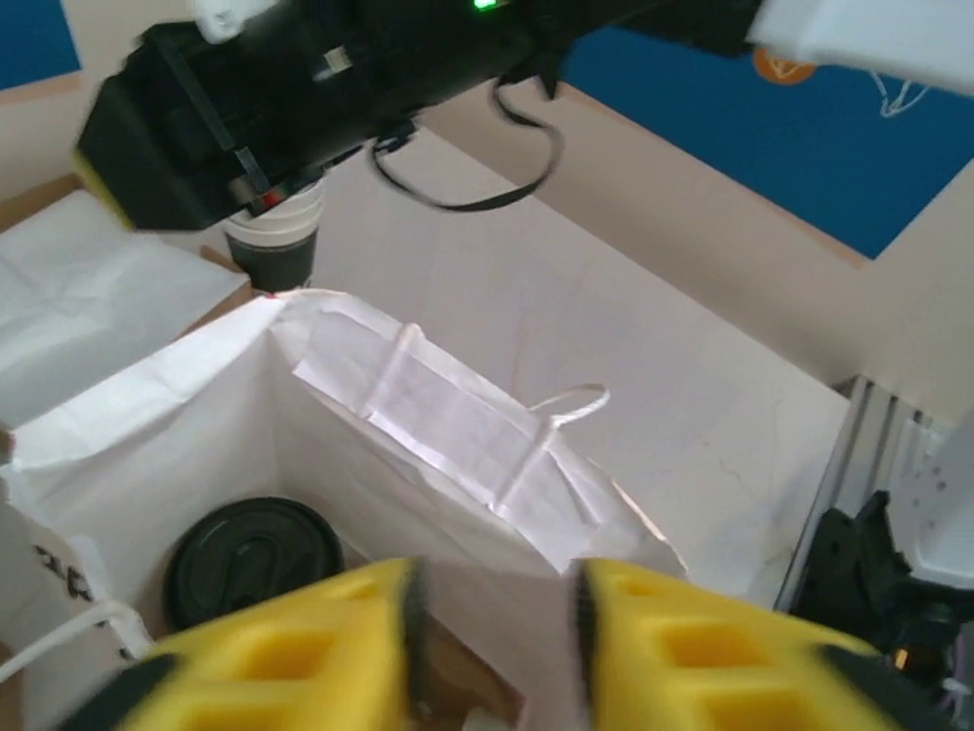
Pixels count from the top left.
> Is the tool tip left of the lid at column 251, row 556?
no
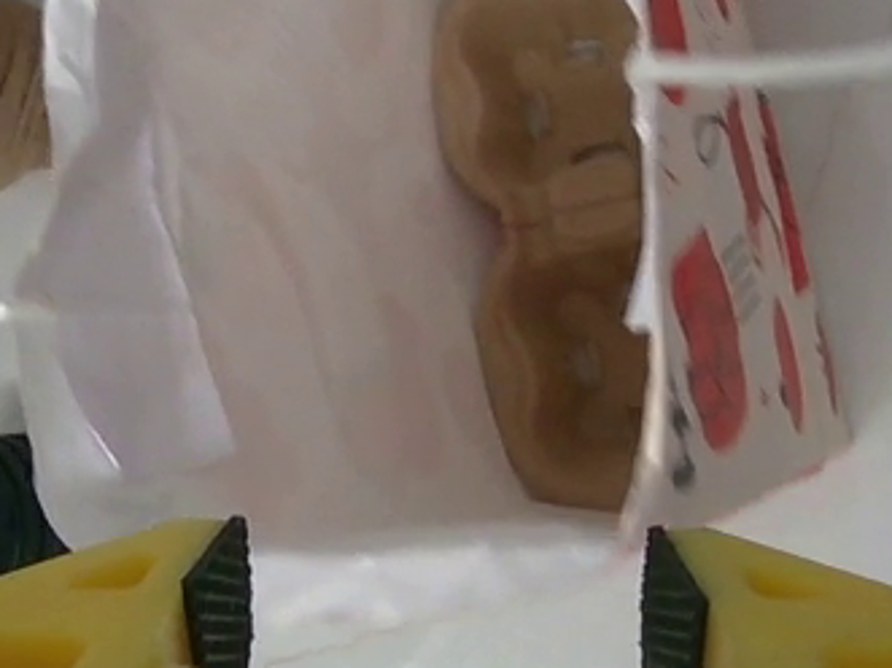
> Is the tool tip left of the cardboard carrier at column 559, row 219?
yes
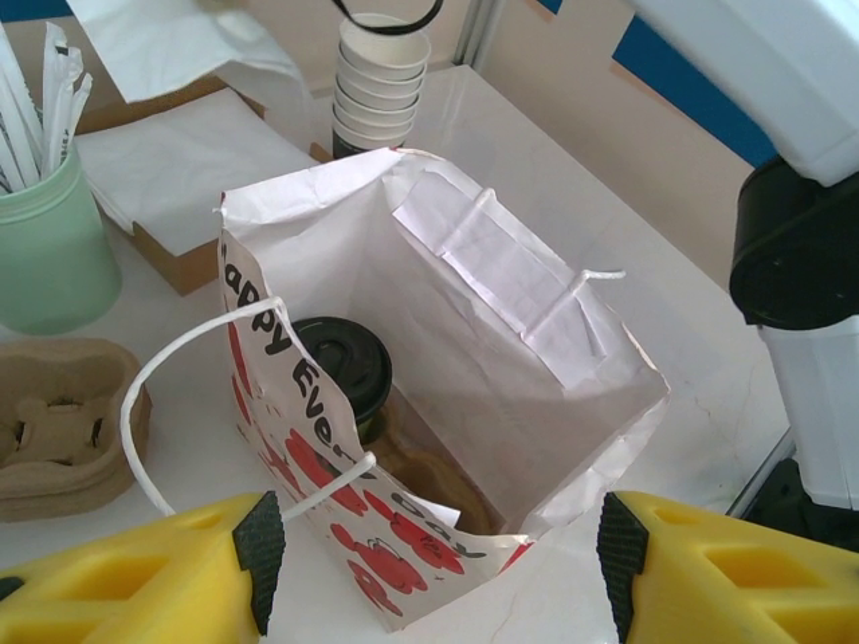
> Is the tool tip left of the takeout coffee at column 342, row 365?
no
